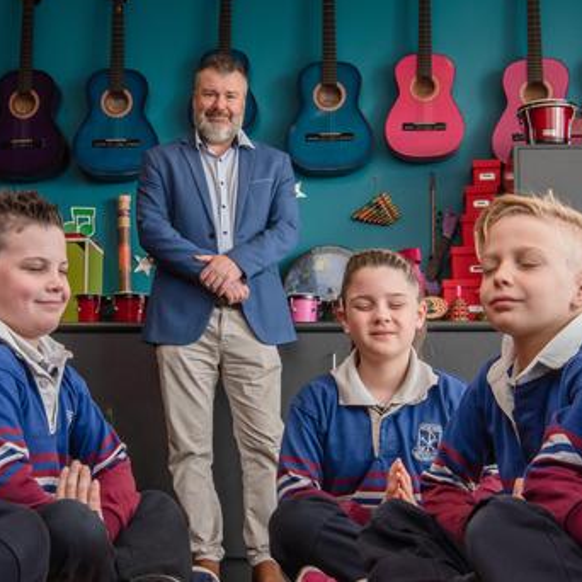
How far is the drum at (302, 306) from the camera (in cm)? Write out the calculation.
Edges: (288, 303), (320, 303)
Actual size ~ 10.8 cm
Size in pixels = 320 - 288 = 32 px
Focal length ~ 1140 px
Depth = focal length * actual size / size in pixels = 1140 * 10.8 / 32 = 384.8 cm
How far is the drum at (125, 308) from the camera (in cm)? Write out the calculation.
Edges: (111, 306), (145, 306)
Actual size ~ 11.8 cm
Size in pixels = 145 - 111 = 34 px
Depth = focal length * actual size / size in pixels = 1140 * 11.8 / 34 = 395.6 cm
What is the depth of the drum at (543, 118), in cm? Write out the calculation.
Edges: (517, 114), (576, 114)
Actual size ~ 19.0 cm
Size in pixels = 576 - 517 = 59 px
Depth = focal length * actual size / size in pixels = 1140 * 19.0 / 59 = 367.1 cm
